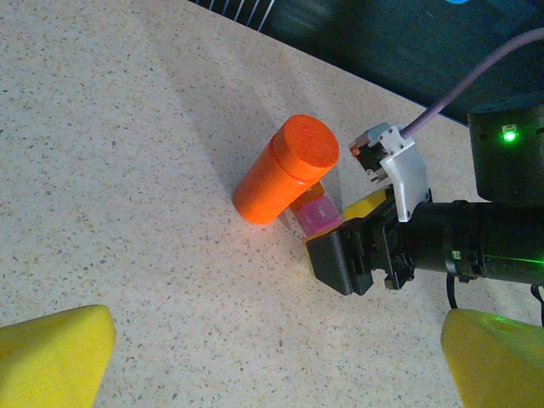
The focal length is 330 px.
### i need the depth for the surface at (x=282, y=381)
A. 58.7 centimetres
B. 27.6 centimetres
B

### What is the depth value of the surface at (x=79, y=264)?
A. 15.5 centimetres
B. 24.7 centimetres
B

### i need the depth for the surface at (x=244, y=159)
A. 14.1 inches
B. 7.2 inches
A

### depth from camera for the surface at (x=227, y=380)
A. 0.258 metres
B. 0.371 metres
A

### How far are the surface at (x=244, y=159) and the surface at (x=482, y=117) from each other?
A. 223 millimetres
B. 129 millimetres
A

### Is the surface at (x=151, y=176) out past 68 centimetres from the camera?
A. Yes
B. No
B

